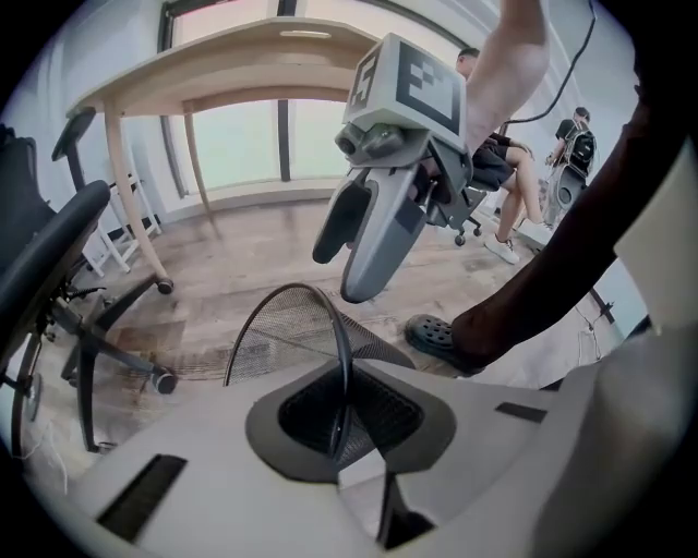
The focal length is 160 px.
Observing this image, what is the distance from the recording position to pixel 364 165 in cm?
12.5

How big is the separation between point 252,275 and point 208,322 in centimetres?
23.2

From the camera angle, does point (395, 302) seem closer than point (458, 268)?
Yes

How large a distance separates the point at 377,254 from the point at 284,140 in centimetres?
145.8

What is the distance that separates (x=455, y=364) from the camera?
404mm

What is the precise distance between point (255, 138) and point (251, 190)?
0.432 m

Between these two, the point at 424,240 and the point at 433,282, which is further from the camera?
the point at 424,240

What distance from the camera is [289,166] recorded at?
115.2 centimetres

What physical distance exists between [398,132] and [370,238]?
7.7 cm

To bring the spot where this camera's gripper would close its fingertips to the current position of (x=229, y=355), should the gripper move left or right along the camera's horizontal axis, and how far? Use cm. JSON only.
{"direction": "left", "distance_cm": 32.5}

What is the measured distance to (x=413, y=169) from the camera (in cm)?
8.6

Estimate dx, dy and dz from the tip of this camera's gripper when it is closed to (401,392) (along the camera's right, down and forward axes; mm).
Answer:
(18, -3, -48)

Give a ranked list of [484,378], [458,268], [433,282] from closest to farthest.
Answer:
1. [484,378]
2. [433,282]
3. [458,268]

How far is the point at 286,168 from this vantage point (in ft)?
3.750

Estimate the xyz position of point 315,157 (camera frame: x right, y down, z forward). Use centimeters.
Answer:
(-24.3, -103.0, 118.9)

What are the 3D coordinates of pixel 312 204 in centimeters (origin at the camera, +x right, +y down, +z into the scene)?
(-22.5, -52.5, 108.0)

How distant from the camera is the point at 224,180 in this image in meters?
1.081

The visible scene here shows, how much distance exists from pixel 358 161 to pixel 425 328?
447 millimetres

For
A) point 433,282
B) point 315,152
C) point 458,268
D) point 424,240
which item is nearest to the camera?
point 433,282

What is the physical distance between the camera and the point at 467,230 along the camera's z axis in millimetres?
1099

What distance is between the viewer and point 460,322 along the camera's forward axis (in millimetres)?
401

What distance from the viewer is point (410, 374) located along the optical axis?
3.07 inches

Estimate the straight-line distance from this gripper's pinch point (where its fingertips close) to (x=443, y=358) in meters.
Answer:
0.456

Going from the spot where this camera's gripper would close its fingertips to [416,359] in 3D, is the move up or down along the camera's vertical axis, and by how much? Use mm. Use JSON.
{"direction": "down", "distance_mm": 180}

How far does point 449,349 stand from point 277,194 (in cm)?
128.8

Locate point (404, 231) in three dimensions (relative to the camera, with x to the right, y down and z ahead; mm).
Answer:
(39, -31, 102)

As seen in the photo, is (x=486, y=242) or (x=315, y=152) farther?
(x=315, y=152)
